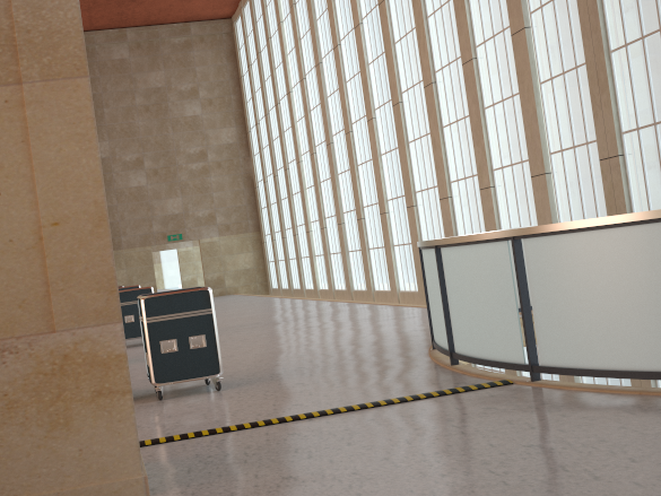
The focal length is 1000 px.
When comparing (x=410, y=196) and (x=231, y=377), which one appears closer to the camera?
(x=231, y=377)

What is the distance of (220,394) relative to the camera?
14129 millimetres

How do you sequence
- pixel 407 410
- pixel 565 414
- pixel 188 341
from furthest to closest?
pixel 188 341 > pixel 407 410 > pixel 565 414

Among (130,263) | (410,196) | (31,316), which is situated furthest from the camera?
(130,263)

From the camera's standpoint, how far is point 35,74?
8.15 m

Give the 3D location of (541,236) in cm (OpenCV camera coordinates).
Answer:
(230, -12, 1104)

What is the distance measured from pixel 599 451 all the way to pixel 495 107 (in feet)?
64.5

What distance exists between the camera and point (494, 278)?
1204 centimetres

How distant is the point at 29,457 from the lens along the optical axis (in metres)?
8.03

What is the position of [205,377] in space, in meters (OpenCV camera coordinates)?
(-1.83, 1.89, 14.48)

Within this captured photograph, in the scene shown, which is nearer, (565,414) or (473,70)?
(565,414)

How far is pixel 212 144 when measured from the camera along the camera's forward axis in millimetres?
62663

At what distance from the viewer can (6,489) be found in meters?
7.98

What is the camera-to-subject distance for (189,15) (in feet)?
200

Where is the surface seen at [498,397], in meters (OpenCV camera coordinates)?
(1.81, 1.61, 10.87)

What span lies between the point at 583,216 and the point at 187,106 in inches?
1695

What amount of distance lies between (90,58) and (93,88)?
74.8 inches

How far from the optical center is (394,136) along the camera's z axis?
35.0 m

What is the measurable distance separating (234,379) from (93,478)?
7.74 metres

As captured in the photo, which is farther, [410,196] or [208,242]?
[208,242]

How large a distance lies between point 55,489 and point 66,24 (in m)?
3.84

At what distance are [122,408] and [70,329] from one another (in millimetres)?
784

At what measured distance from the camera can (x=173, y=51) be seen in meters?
62.3
